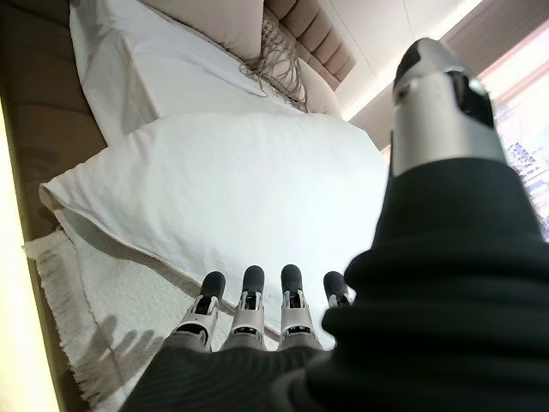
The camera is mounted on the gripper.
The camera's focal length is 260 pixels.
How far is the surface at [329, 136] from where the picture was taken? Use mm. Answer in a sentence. The z-distance from the camera to the surface at [329, 136] is 837 mm.
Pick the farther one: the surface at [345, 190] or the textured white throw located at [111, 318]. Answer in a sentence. In terms of distance to the camera, between the surface at [345, 190] and the textured white throw located at [111, 318] the larger belongs to the surface at [345, 190].
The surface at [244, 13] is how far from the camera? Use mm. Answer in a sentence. Seen from the camera, the surface at [244, 13] lies at a depth of 1104 mm.
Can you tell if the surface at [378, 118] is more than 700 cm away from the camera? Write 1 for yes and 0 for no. 0
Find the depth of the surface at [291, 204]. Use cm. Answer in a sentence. The surface at [291, 204] is at a depth of 48.2 cm.
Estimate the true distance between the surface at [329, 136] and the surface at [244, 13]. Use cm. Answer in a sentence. The real-world distance between the surface at [329, 136] and the surface at [244, 13] is approximately 71.3 cm.
